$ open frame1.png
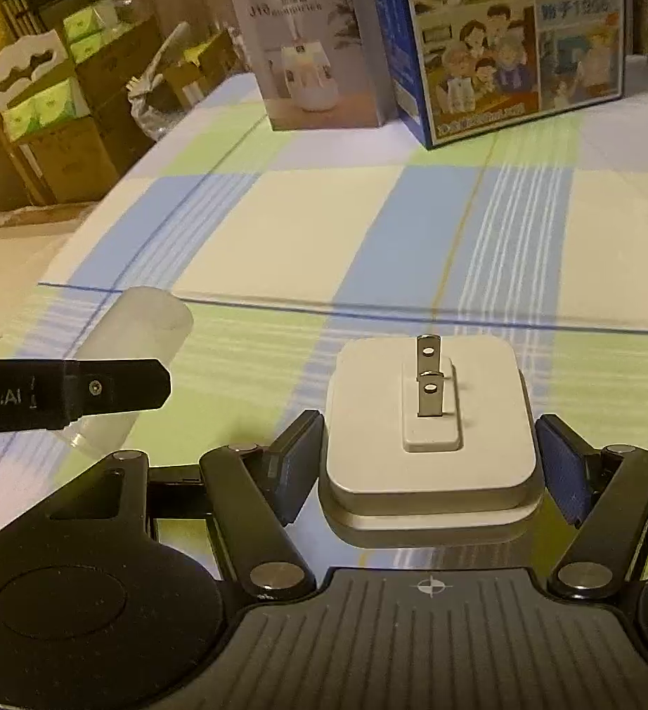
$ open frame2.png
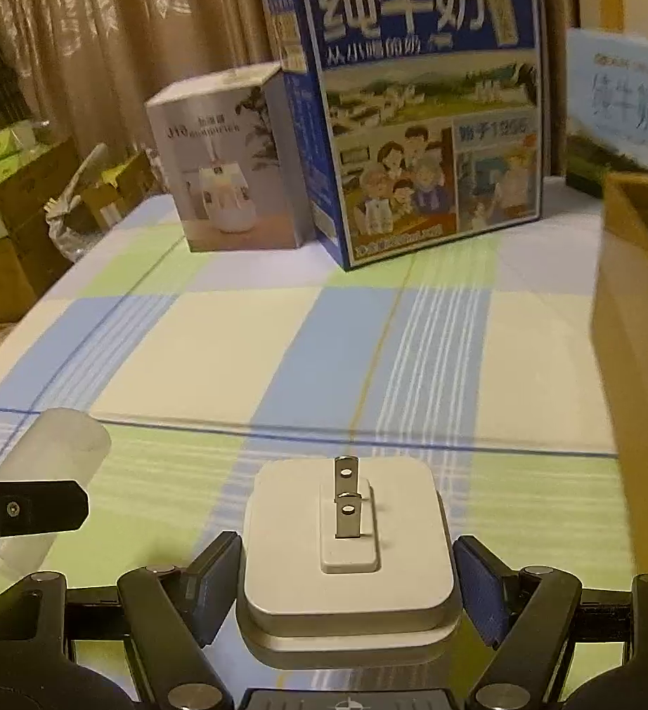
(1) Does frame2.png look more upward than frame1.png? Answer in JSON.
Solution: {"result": "yes"}
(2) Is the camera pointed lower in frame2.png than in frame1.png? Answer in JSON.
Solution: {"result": "no"}
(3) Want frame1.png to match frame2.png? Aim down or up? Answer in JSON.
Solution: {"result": "up"}
